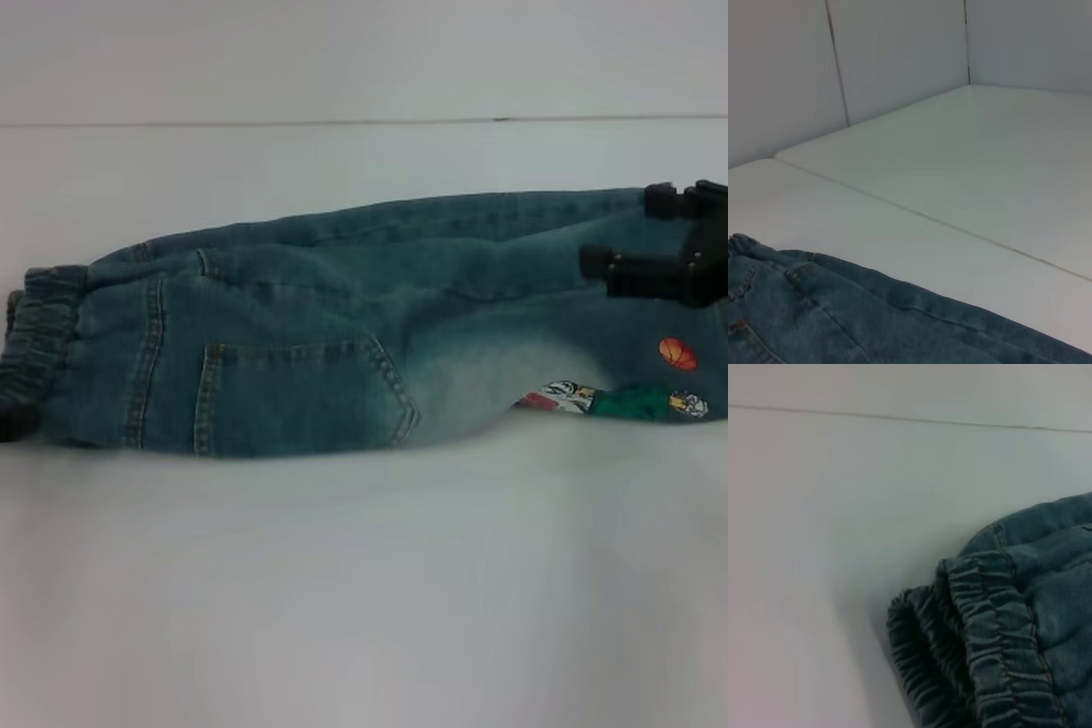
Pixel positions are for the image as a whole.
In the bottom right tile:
Measured from the camera, the surface at (967, 596) is 245mm away.
The segment joining the surface at (1079, 594) and the elastic waist seen at (980, 652) has a length of 78mm.
Of the surface at (847, 430) and the elastic waist seen at (980, 652), the one sitting further away is the surface at (847, 430).
Along the camera's viewing axis, the surface at (775, 376) is 402mm out.
The distance from the camera to the surface at (793, 394) exceeds that to the surface at (998, 669) by 170mm.
Between the surface at (847, 430) and the surface at (775, 376), the distance is 85mm.
The distance of the surface at (998, 669) from the surface at (793, 394) is about 288mm.
